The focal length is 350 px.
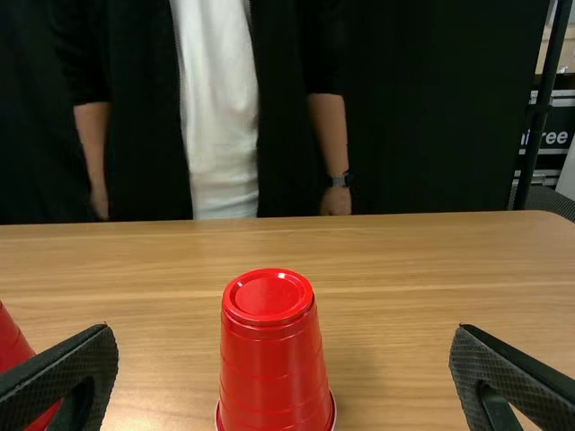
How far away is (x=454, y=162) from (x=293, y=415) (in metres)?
0.789

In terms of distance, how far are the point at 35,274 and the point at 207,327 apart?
0.296 metres

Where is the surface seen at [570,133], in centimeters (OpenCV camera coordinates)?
(157.2, -45.8, 188.0)

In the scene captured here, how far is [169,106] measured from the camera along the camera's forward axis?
60.2 centimetres

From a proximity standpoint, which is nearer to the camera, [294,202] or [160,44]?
[160,44]

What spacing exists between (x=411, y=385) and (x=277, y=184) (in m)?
0.446

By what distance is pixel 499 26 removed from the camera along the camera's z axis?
2.454 ft

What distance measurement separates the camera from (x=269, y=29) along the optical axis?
1.883 feet

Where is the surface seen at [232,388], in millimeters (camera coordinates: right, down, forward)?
(-33, 115, 233)

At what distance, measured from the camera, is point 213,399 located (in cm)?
29.0

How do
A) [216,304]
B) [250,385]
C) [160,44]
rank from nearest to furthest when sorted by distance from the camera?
[250,385], [216,304], [160,44]

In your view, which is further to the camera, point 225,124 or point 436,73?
point 436,73

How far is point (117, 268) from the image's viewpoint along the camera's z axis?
0.496 metres

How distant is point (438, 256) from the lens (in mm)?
487

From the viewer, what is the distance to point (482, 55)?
0.764 metres

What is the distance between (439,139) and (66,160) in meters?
0.854

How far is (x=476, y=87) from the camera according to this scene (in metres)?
0.787

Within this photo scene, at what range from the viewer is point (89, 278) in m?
0.473

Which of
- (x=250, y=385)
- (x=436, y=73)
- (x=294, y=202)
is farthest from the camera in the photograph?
(x=436, y=73)

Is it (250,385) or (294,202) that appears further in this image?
(294,202)

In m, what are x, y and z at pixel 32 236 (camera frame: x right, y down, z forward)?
(-0.438, 0.034, 0.607)

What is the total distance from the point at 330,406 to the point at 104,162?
65.9 centimetres

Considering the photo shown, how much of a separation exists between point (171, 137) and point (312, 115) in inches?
10.54
